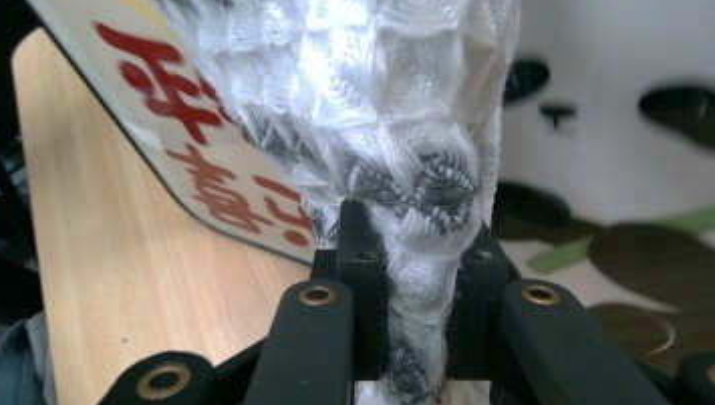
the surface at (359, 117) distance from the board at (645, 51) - 2.2 inches
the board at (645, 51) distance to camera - 3.1 inches
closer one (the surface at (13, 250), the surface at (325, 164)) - the surface at (325, 164)
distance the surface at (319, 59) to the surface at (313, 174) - 1.0 inches
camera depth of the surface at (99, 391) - 9.5 inches
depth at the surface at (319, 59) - 2.7 inches
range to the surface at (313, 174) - 3.4 inches
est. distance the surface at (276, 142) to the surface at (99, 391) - 9.1 inches
